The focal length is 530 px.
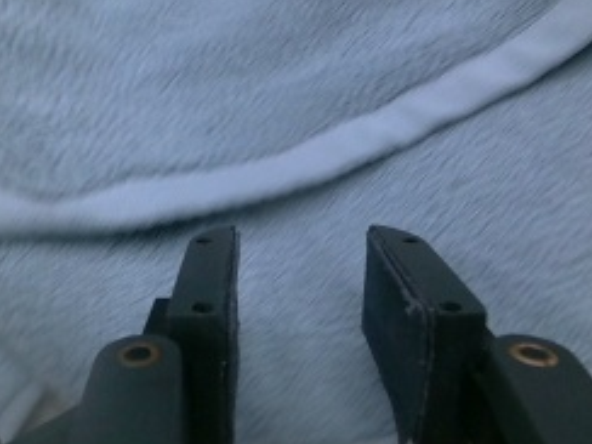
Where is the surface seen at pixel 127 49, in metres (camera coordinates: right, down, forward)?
(-0.056, -0.057, 0.172)

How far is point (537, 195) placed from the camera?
121 mm

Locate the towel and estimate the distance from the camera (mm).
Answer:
[229,66], 167 mm

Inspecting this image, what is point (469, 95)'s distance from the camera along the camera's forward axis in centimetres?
14.7

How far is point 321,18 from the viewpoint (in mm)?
170

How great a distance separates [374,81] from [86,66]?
0.09 metres

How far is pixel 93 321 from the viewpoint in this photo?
119mm

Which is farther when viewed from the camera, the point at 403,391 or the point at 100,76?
the point at 100,76

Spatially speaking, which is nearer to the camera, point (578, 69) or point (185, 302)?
point (185, 302)

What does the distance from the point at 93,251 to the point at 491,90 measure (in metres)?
0.11

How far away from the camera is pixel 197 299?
76mm

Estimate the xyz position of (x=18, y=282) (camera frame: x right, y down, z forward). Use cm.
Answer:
(-6.8, 1.5, 12.4)

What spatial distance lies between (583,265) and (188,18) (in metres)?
0.14

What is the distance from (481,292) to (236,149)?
0.07 metres

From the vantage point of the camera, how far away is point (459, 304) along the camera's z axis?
0.07m

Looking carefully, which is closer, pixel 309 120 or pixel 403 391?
pixel 403 391

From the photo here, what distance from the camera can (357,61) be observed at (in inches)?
6.31

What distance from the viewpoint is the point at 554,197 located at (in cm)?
12.0
